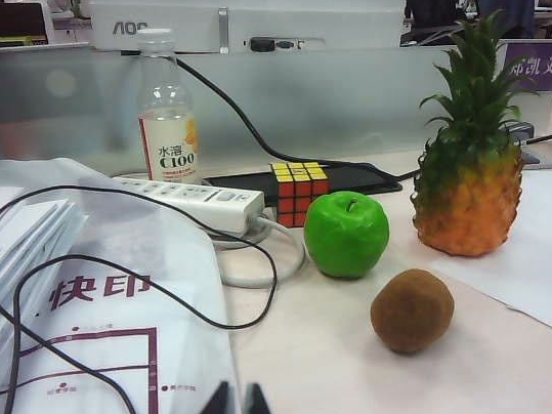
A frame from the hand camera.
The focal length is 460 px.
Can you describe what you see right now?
I see a cluttered desk with a pineapple, an apple, a brown kiwi-like fruit, a puzzle cube, a bottle, a power strip, cables and a plastic bag with papers.
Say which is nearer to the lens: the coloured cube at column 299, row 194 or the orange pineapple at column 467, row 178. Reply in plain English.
The closer one is the orange pineapple.
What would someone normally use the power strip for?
It is used to plug several electrical devices into one wall outlet.
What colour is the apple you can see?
The apple is bright green.
